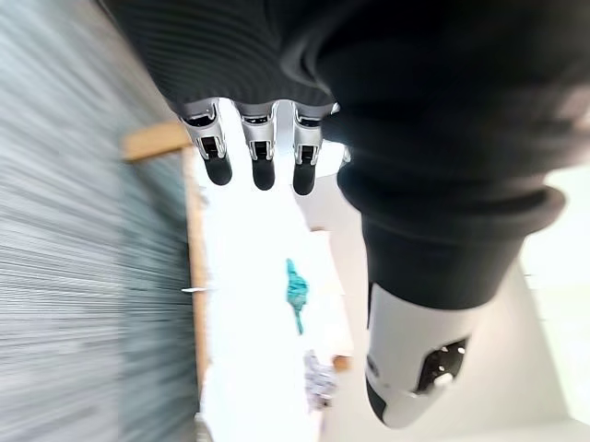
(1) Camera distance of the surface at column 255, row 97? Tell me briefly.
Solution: That's 9.0 cm.
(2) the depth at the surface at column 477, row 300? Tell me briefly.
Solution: Close to 8.0 cm.
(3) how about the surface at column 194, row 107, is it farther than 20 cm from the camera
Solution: No
